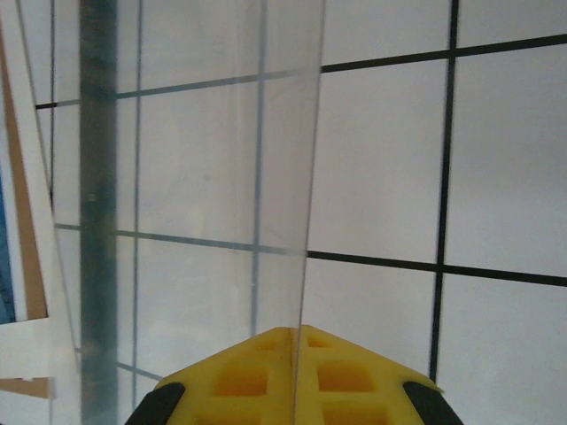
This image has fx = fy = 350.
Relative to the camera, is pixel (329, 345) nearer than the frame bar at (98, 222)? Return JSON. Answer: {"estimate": true}
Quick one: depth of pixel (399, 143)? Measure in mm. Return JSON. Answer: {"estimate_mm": 171}
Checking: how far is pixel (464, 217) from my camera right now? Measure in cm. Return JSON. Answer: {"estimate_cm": 15.9}
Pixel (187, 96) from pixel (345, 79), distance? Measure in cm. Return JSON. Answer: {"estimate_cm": 10.5}
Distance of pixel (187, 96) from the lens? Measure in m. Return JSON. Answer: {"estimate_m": 0.226}
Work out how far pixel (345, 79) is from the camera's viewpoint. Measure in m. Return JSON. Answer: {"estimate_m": 0.181}
